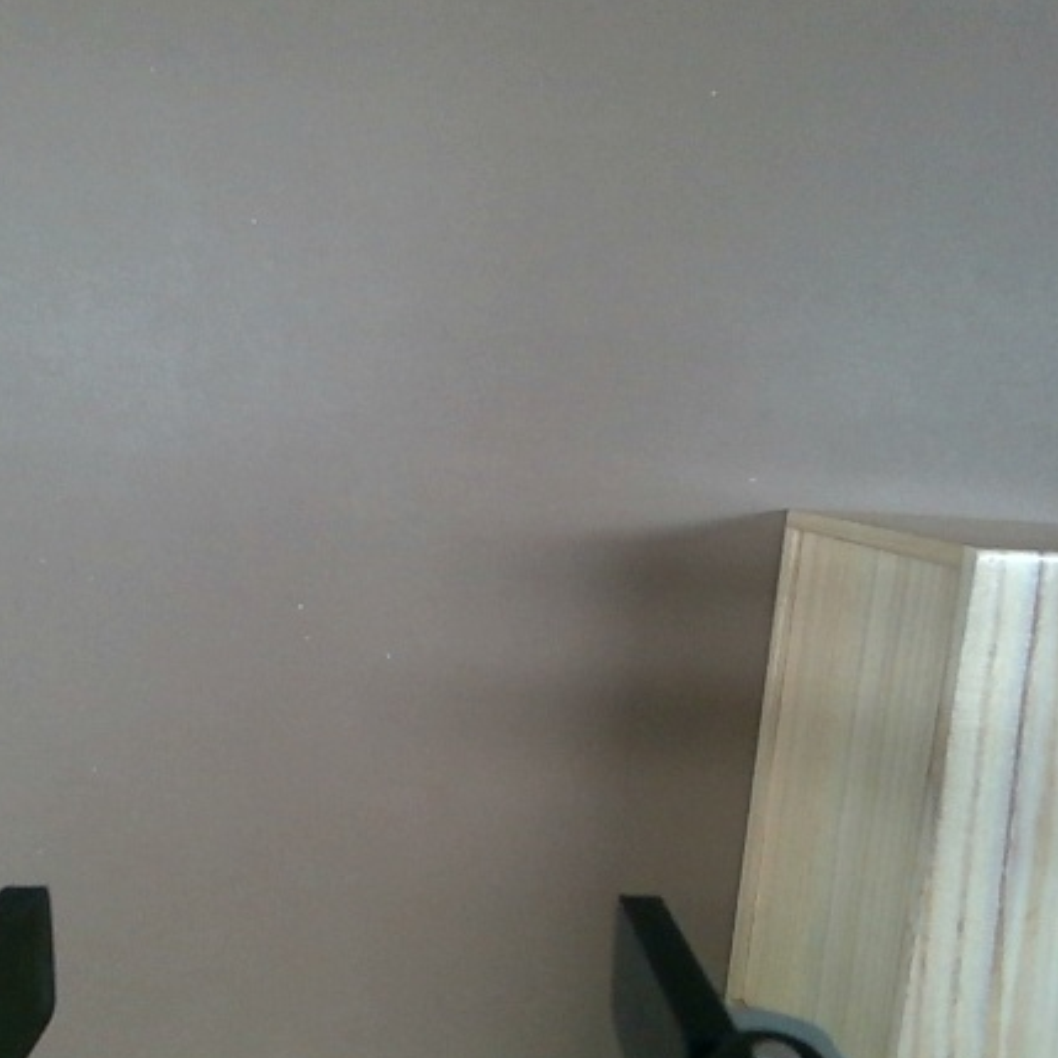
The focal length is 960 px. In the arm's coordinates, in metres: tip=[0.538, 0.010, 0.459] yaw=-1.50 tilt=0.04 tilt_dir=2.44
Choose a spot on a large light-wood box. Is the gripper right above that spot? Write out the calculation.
Large light-wood box: at (960, 893)
Where the gripper would land: (399, 602)
Error right in the picture ~ 0.256 m
Error up in the picture ~ -0.109 m
Picture right, in the arm's axes = (cos(yaw), sin(yaw)) = (cos(-1.50), sin(-1.50)) = (0.071, -0.997)
Picture up, in the arm's axes = (-sin(yaw), cos(yaw)) = (0.997, 0.071)
Move = error right * picture right + error up * picture up = 0.256 * (0.071, -0.997) + (-0.109) * (0.997, 0.071) = (-0.090, -0.263) m
Goal = tip + move = (0.538, 0.010) + (-0.090, -0.263) = (0.448, -0.253) m
Length of the move = sqrt((-0.090)**2 + (-0.263)**2) = 0.278 m
Lined up (within 0.02 m)? 0.278 >= 0.02, so no
